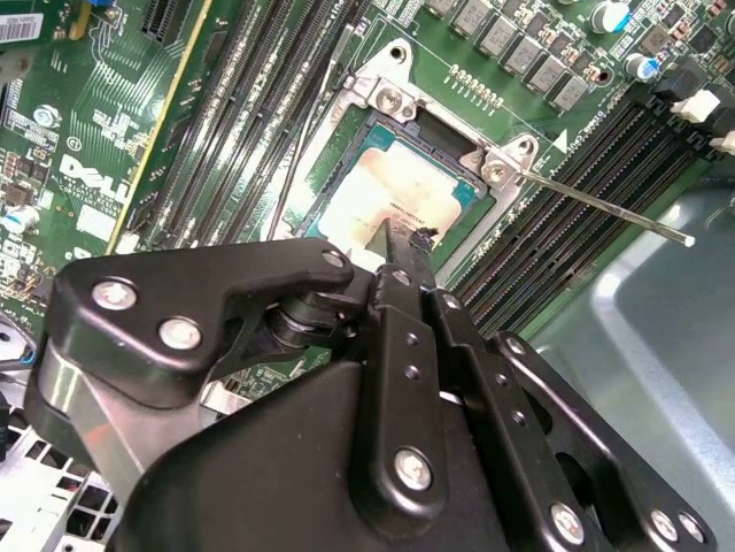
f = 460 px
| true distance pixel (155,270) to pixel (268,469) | 4 cm |
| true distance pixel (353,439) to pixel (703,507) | 11 cm |
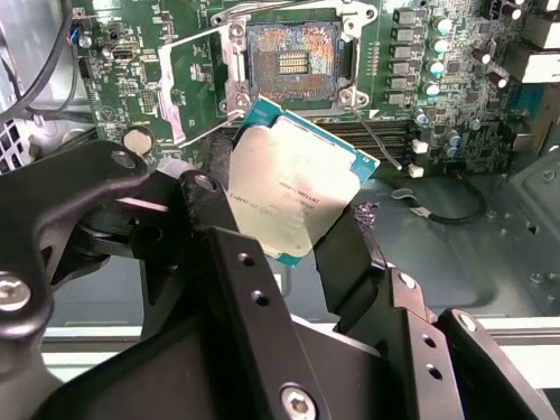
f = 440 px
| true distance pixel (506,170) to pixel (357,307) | 27 cm |
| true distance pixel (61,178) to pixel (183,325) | 4 cm |
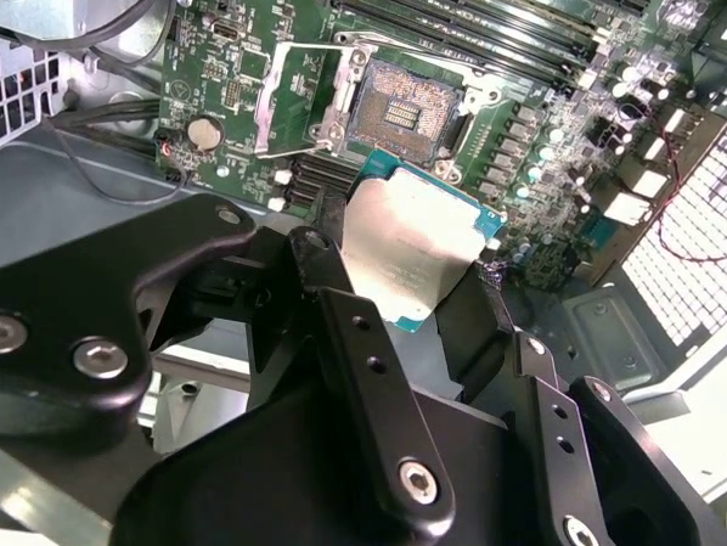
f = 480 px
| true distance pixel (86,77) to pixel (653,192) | 36 cm |
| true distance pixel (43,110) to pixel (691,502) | 35 cm |
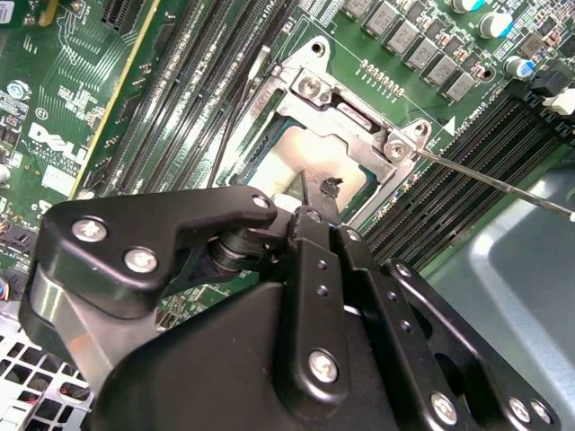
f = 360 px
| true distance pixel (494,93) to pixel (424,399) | 13 cm |
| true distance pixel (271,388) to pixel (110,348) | 3 cm |
